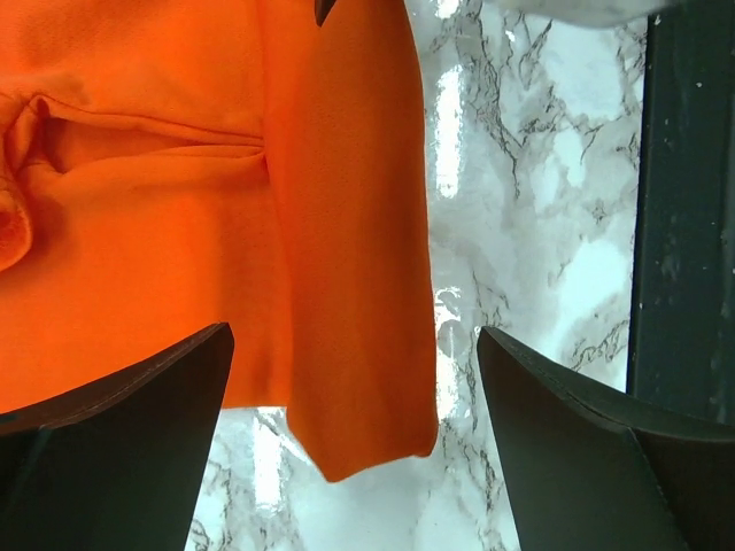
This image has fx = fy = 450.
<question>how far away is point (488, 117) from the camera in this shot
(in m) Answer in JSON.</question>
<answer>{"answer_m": 0.209}</answer>
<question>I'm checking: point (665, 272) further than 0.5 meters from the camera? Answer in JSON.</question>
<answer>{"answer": false}</answer>
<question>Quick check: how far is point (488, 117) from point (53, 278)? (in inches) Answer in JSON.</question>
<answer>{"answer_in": 8.1}</answer>
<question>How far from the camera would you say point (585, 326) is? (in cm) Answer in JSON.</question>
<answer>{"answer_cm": 21.7}</answer>
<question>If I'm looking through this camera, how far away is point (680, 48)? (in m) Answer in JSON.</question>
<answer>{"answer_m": 0.215}</answer>
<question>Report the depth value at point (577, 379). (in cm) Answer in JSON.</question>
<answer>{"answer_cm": 9.6}</answer>
